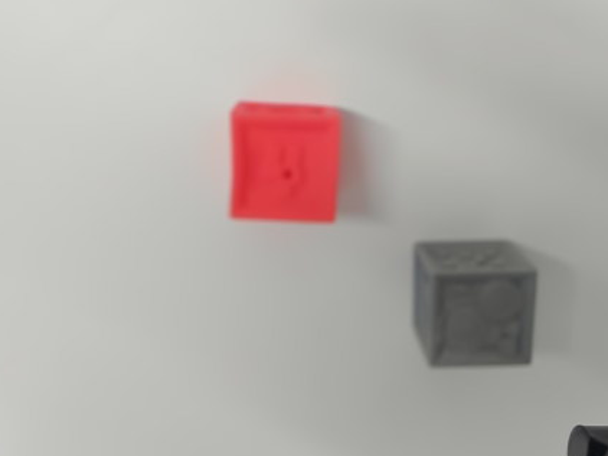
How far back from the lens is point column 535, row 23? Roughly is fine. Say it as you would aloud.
three hundred ninety-four millimetres
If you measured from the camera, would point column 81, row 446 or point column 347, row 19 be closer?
point column 347, row 19
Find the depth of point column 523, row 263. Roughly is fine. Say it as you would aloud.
three hundred eighty-five millimetres
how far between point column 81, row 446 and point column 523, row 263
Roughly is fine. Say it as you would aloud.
two hundred eighty-eight millimetres
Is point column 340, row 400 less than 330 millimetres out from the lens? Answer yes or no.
no
